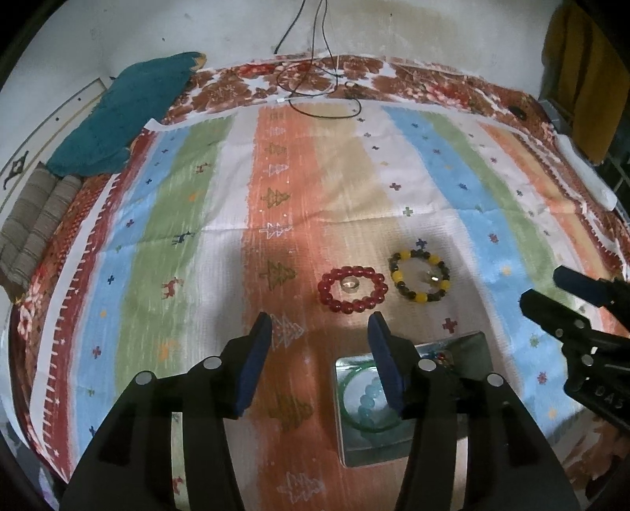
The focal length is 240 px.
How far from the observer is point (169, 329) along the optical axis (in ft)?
0.761

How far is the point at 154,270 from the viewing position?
0.899 feet

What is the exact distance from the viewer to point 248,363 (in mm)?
80

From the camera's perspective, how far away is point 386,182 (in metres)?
0.365

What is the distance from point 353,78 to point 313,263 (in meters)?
0.685

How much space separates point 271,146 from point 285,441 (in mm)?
452

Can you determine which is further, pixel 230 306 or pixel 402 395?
pixel 230 306

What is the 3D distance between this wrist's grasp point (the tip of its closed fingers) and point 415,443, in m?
0.090

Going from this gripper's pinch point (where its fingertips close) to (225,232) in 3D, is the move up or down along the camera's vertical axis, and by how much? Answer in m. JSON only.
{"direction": "up", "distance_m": 0.070}

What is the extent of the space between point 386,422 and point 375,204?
0.919ft

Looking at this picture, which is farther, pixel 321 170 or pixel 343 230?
pixel 321 170

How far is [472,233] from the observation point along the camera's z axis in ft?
1.020

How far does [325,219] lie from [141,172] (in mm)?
423

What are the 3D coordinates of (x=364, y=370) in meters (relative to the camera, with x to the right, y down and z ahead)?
(0.044, 0.109, 0.217)

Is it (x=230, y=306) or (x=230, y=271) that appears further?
(x=230, y=271)

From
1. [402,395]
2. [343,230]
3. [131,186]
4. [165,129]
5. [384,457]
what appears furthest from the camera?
[165,129]

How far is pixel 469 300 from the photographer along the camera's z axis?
10.09 inches

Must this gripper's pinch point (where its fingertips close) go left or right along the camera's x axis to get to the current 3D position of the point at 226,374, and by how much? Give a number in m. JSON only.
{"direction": "left", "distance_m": 0.031}

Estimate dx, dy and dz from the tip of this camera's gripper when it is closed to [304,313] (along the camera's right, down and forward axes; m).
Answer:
(-0.015, 0.022, 0.117)

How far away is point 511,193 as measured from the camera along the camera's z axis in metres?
0.378

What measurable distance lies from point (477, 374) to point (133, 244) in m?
0.475

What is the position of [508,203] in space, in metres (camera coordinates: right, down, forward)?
(0.370, -0.110, 0.357)

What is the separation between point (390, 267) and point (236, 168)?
11.75 inches

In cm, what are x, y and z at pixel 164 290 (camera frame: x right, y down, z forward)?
(-19.5, 3.9, 25.9)

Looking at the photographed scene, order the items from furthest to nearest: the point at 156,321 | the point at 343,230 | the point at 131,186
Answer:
the point at 131,186 → the point at 343,230 → the point at 156,321

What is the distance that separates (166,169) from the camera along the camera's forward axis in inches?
15.55

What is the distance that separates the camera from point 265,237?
0.301 metres
